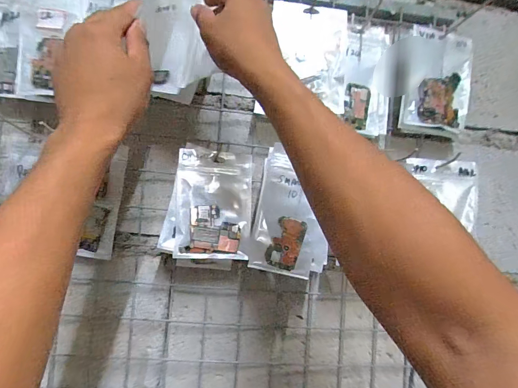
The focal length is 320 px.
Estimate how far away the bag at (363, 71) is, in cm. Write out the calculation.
Edge pixels: (372, 26), (369, 137)
Real size ≈ 17.3 cm
Size in pixels = √((372 − 369)² + (137 − 26)²) = 111 px
Distance from the camera = focal length × real size ÷ size in pixels = 320 × 17.3 ÷ 111 = 49.9 cm
